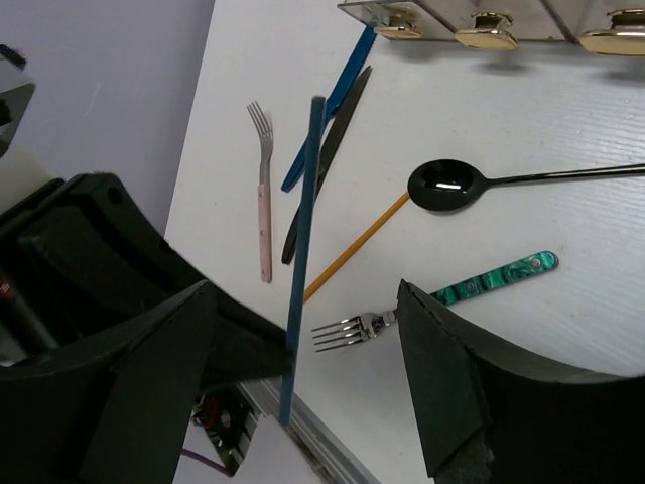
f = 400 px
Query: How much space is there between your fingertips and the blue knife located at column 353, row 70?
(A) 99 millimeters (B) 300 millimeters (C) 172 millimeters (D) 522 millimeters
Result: B
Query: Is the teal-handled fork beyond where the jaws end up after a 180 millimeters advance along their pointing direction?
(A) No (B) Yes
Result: A
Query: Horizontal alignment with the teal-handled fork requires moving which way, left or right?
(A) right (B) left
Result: A
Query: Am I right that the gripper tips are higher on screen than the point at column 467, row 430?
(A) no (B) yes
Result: B
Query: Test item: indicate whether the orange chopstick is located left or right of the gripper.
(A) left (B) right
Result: B
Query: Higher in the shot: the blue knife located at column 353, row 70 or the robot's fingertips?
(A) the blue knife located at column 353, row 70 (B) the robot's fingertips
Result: A
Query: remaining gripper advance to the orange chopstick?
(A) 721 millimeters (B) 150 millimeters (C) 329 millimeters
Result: B
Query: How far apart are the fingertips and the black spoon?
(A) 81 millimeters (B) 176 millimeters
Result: B
